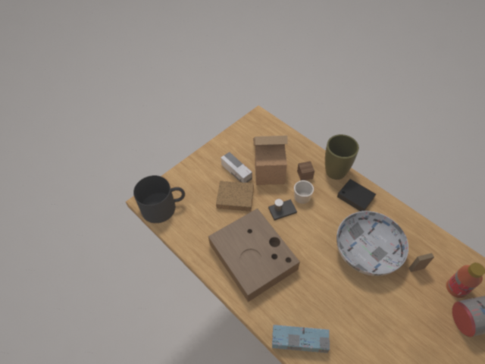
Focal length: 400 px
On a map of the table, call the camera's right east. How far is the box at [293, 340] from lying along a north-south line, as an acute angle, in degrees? 83
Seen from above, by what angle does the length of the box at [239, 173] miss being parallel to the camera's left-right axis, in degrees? 49
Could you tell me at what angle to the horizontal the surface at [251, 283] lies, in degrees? 0
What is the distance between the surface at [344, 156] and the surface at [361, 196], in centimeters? 13
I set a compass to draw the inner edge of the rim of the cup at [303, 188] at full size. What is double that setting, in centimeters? 5
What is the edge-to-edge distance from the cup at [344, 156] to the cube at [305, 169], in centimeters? 3
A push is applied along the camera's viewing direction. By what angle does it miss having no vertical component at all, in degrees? 54
